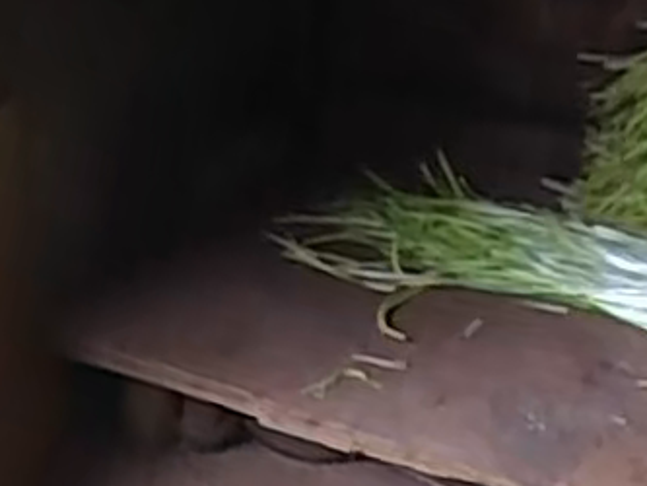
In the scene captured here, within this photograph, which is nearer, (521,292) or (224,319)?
(224,319)

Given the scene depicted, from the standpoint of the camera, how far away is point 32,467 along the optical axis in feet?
3.856

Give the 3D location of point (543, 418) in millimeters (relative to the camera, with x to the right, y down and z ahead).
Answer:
(214, 172, 1228)

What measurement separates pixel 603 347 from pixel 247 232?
0.439 m

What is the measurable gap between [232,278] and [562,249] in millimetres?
415

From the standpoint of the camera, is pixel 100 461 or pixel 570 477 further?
pixel 100 461

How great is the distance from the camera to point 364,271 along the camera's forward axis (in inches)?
58.27

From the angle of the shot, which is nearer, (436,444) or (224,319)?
(436,444)

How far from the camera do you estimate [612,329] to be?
1463 millimetres

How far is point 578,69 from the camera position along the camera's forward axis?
6.532 ft

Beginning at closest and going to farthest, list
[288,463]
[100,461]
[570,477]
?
1. [570,477]
2. [100,461]
3. [288,463]

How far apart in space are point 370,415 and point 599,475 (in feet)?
0.693

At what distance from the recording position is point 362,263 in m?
1.502

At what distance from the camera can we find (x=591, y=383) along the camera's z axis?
1344 millimetres

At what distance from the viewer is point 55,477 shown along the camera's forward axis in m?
1.191

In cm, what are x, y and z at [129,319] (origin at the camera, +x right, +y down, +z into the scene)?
(-20.0, 7.9, 129.1)

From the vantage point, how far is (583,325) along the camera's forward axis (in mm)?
1472

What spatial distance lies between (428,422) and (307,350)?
18.2cm

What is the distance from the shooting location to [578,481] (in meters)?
1.095

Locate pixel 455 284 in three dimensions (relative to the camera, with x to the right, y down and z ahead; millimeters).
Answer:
(158, 50, 1502)

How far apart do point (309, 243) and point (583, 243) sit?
1.097 ft

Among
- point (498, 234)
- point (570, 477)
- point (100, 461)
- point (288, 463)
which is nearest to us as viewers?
point (570, 477)

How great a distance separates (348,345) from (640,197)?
64.5 cm
